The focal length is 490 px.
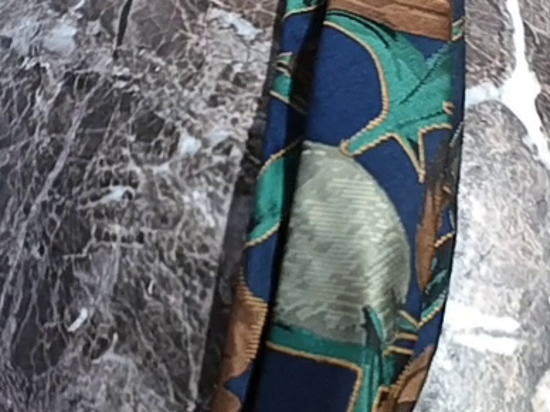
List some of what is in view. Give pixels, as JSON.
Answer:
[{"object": "tie", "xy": [336, 254]}]

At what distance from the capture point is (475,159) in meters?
0.120

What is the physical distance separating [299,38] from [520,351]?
9.9 centimetres

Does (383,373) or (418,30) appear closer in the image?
(383,373)

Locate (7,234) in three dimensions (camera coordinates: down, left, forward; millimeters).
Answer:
(7, 67, 109)

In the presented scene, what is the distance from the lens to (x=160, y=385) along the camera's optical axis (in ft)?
0.335

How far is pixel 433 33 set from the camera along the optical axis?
0.122m

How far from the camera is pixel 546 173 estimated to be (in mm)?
120

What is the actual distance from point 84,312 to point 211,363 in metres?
0.032

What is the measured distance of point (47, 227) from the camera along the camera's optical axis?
0.110 m

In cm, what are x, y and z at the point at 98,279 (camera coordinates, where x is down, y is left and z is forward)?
(1.7, 4.1, 10.7)

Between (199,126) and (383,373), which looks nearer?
(383,373)

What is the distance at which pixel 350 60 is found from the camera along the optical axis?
0.391ft

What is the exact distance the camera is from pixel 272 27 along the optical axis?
127mm

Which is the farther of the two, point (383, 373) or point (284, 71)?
point (284, 71)

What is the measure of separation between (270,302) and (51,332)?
52 mm

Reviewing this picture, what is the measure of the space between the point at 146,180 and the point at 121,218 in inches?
0.43

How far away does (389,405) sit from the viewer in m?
0.097
